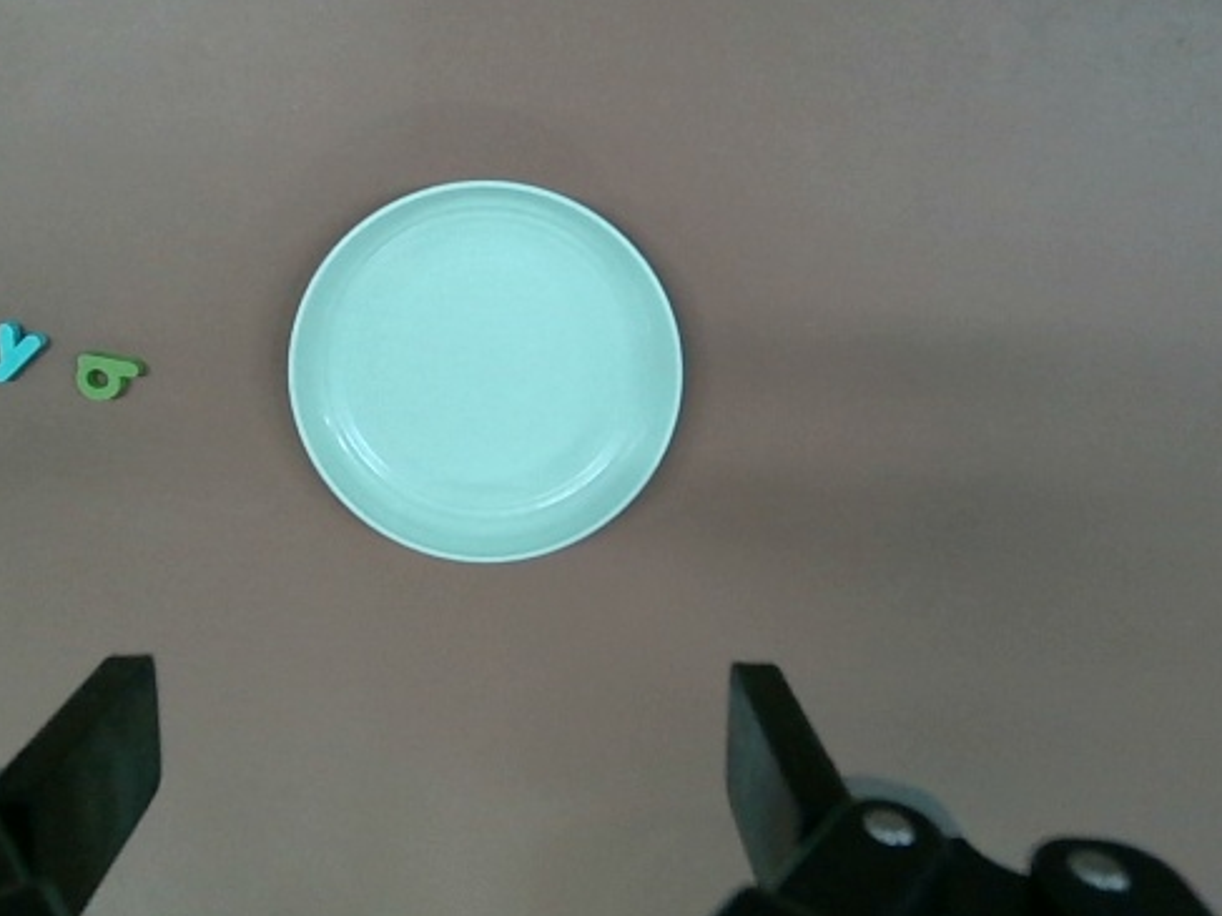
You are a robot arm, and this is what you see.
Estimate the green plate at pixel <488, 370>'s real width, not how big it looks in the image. About 7.8 inches.
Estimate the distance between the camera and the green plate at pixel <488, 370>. About 20.2 inches.
